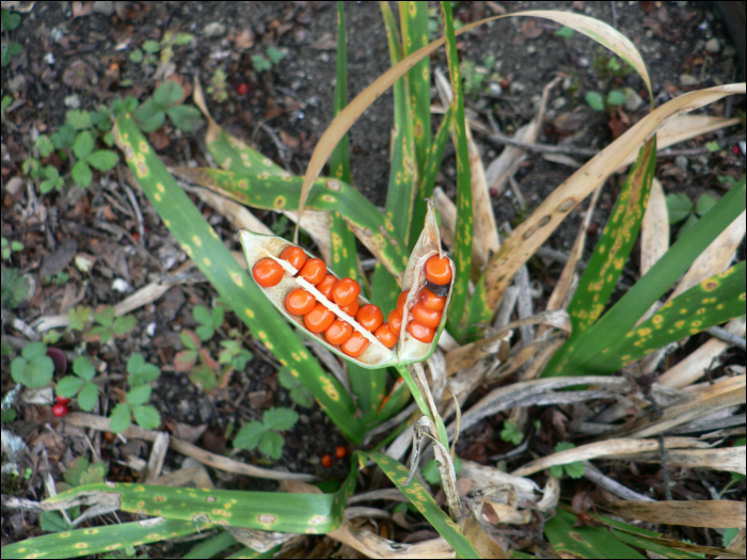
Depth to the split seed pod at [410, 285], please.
6.2 in

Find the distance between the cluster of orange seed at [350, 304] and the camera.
6.1 in

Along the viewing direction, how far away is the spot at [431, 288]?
5.9 in

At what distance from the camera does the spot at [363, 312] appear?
6.1 in

